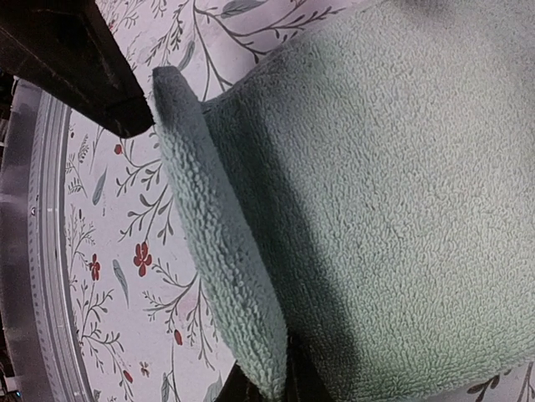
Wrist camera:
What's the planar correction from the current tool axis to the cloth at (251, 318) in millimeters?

Jog 6 mm left and 30 mm up.

